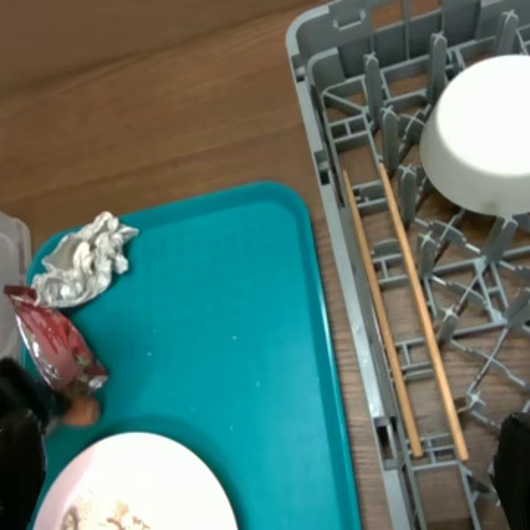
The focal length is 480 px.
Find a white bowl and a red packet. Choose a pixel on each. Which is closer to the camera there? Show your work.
White bowl: at (502, 142), depth ≈ 32.5 cm
Red packet: at (71, 368), depth ≈ 42.8 cm
Compare the depths: 32.5 < 42.8
Closer: white bowl
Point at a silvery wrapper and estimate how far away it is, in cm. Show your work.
Position in the image: (84, 262)
Edges: (41, 304), (125, 225)
Size in the image = sqrt((125 - 41)^2 + (304 - 225)^2) = 115 px
True size ≈ 10.9 cm
Depth = focal length * true size / size in the image = 480 * 10.9 / 115 = 45.5 cm
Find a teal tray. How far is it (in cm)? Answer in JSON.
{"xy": [205, 329], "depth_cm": 43.9}
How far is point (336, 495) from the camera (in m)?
0.362
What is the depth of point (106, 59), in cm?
59.3
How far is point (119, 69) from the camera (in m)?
0.585
